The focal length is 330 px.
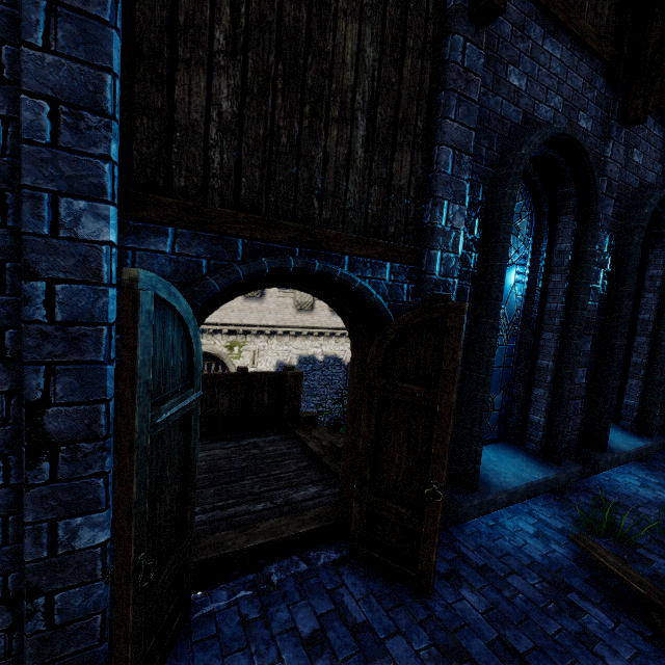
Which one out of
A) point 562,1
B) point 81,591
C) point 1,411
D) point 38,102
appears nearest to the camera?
point 38,102

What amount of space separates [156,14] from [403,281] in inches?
104

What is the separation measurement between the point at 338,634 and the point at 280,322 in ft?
73.8

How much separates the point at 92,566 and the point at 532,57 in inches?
240

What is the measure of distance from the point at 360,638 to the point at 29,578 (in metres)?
2.31

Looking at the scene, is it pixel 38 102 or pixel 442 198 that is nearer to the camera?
pixel 38 102

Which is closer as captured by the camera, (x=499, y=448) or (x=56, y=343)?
(x=56, y=343)

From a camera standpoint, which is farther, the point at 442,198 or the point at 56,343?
the point at 442,198

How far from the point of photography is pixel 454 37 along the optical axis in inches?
120

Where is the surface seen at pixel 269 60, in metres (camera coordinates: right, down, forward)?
(-0.46, -1.99, 2.43)

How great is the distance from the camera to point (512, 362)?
484cm

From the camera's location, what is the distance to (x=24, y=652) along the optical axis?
2.08 meters

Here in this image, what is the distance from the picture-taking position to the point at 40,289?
1875 mm

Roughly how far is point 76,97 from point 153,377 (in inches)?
63.6

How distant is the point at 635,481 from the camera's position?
5582 mm

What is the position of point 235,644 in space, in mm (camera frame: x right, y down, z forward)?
(-721, 2318, 2469)

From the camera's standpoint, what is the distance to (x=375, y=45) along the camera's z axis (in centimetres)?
282

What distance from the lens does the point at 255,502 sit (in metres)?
4.16

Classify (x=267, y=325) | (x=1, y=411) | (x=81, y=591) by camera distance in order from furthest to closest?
(x=267, y=325) → (x=81, y=591) → (x=1, y=411)

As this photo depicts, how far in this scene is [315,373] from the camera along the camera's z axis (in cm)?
2706

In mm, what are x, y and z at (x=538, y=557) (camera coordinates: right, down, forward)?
(2252, 2457, 3631)

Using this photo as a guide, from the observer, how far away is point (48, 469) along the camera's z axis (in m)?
2.00

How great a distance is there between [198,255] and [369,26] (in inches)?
94.2
